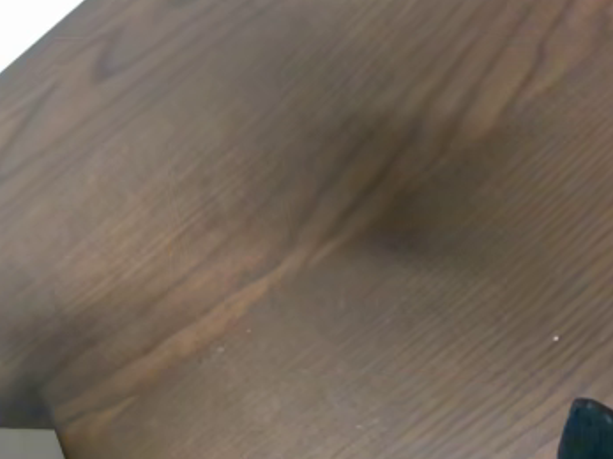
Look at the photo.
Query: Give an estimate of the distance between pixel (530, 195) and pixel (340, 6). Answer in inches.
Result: Roughly 7.7 in.
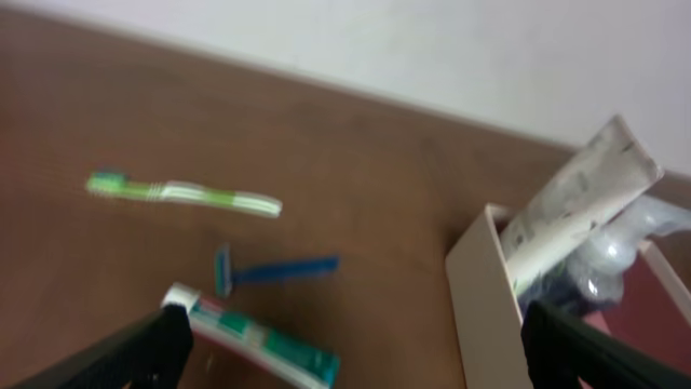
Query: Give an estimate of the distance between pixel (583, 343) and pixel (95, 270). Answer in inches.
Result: Roughly 13.5 in.
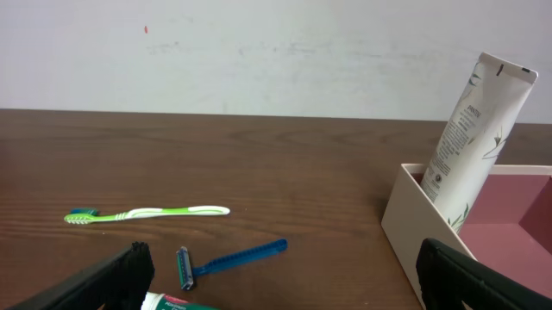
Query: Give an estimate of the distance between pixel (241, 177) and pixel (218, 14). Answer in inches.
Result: Roughly 12.3 in.
